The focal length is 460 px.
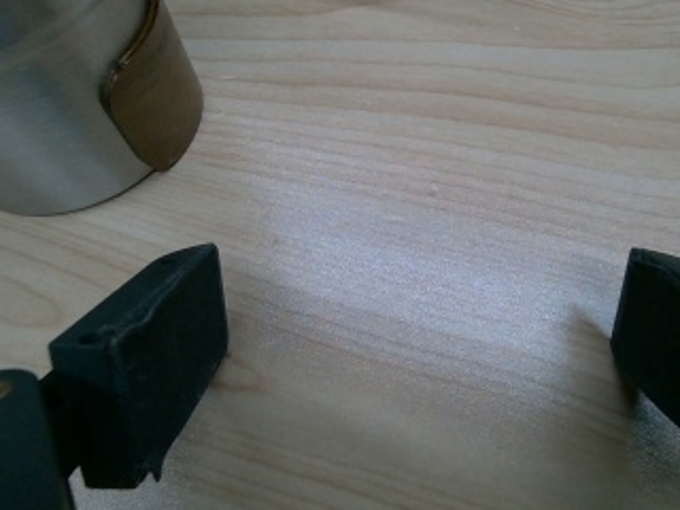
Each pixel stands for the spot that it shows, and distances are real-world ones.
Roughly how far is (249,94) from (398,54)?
46mm

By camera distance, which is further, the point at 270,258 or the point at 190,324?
the point at 270,258

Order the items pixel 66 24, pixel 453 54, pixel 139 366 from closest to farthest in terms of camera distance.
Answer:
pixel 139 366
pixel 66 24
pixel 453 54

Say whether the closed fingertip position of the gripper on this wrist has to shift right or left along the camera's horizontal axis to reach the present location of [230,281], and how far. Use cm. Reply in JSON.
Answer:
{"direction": "left", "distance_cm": 4.4}

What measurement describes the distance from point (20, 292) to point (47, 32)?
0.059 m

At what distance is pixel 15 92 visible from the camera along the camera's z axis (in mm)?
92

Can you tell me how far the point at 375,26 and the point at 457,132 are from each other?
0.049 metres

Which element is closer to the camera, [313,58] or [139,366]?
[139,366]

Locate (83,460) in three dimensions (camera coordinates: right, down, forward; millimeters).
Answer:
(-34, 27, 65)

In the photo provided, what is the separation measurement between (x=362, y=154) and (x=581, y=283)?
0.064 meters

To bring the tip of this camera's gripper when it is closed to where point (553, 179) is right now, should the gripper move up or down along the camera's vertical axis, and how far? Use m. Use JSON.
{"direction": "up", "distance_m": 0.026}

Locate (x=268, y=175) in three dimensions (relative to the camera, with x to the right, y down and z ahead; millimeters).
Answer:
(-18, -21, 122)

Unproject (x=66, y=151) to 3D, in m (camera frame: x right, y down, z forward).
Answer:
(-0.060, -0.023, 0.106)

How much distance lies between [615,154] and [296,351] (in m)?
0.097

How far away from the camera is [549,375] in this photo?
0.094 m

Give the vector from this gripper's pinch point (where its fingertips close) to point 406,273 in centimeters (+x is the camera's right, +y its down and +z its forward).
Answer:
(-0.3, -0.2, -0.4)

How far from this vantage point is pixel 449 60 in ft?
0.448

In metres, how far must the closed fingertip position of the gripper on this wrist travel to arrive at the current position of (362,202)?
0.024

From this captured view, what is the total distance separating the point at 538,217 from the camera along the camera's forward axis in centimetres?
11.1

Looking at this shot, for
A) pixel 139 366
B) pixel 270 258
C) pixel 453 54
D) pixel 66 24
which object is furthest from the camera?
pixel 453 54

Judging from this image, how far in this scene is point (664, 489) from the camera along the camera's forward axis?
83 mm

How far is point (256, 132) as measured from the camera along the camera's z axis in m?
0.129

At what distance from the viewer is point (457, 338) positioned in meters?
0.099

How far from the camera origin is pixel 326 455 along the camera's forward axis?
9.1 centimetres

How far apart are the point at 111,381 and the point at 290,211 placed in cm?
6.4

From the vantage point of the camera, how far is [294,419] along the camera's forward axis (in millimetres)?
95

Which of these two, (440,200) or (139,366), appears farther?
(440,200)
